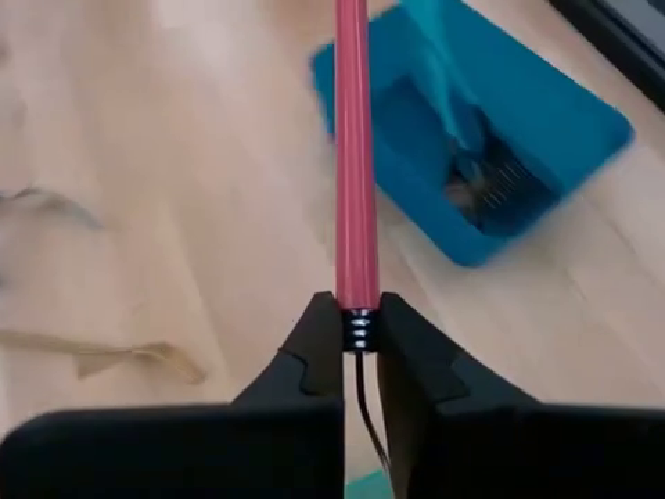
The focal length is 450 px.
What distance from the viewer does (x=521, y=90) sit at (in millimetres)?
323

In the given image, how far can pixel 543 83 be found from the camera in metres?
0.307

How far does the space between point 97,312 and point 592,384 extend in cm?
32.8

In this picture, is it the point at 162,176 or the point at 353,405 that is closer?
the point at 353,405

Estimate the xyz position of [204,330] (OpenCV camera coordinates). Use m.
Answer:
(-0.087, 0.055, 0.302)

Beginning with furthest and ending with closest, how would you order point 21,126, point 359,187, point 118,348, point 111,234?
1. point 21,126
2. point 111,234
3. point 118,348
4. point 359,187

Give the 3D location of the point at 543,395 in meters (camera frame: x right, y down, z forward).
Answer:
(0.129, 0.089, 0.279)

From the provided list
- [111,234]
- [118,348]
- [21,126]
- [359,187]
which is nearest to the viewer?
[359,187]

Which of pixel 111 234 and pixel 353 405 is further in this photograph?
pixel 111 234

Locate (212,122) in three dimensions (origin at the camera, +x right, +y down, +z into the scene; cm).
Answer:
(-10.2, -10.7, 37.5)

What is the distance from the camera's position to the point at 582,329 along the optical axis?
29.5cm

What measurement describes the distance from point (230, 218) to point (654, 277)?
29.7cm

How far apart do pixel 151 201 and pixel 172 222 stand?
0.089ft

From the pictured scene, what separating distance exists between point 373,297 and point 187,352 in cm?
23.1

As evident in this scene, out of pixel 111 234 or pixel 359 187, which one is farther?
pixel 111 234

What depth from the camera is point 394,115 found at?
371mm

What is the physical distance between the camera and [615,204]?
0.331 meters

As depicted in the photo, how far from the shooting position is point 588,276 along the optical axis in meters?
0.309

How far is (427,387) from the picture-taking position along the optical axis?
0.065 m

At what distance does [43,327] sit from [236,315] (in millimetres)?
137

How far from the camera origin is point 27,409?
0.933 ft

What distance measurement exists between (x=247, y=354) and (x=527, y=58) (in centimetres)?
27.3

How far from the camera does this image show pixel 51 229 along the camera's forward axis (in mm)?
339
